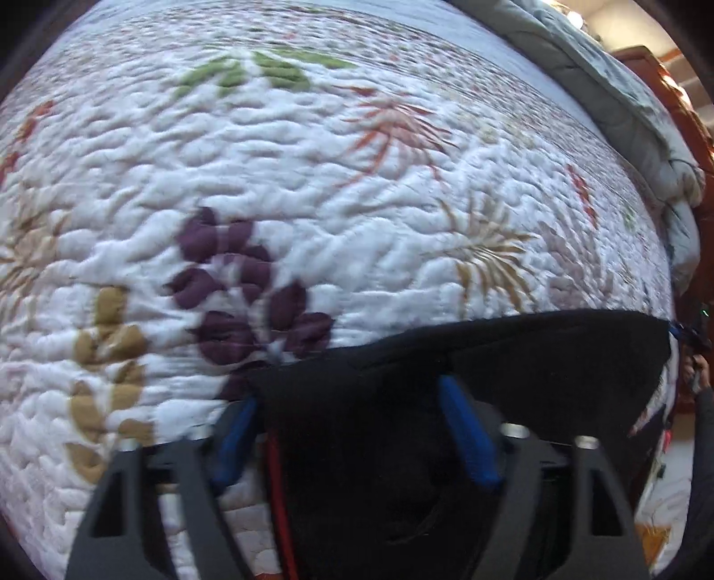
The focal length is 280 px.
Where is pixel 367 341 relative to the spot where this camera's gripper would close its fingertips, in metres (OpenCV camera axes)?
(0.005, -0.019, -0.013)

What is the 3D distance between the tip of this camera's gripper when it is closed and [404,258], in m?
0.062

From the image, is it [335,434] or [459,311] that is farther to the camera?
[459,311]

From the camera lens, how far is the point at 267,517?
0.087 metres

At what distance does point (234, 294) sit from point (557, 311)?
20.0 cm

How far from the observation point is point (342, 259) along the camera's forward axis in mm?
120

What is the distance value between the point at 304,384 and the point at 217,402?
0.036 metres

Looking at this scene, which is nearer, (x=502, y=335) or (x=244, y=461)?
(x=244, y=461)

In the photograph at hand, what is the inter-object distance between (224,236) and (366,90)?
145 millimetres

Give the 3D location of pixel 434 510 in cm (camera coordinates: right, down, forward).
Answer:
(4.0, 10.6, 10.8)

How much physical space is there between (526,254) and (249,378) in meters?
0.182

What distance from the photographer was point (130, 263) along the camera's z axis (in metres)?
0.086

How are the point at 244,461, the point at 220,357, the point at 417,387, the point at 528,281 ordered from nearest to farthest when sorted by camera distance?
the point at 244,461, the point at 220,357, the point at 417,387, the point at 528,281

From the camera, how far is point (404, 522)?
0.102 meters

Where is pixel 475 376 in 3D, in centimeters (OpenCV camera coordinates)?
(6.1, 3.7, 12.9)

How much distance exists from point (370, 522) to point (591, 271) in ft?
0.917

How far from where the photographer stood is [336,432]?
0.099m

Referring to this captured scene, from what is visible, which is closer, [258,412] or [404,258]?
[258,412]

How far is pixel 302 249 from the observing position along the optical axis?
114 millimetres

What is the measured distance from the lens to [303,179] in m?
0.120

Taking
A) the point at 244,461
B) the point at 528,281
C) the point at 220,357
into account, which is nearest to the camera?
the point at 244,461

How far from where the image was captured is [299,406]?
9.5cm

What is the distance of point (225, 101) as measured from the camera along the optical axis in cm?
11.2

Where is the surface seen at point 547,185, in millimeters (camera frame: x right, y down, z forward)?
(184, -114, 198)

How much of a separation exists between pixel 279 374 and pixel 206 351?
1.19 inches

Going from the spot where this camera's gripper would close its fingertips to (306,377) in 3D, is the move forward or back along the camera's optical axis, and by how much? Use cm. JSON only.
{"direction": "back", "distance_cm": 3.3}

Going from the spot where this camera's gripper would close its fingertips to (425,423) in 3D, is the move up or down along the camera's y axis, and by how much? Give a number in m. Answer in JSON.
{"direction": "down", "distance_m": 0.020}
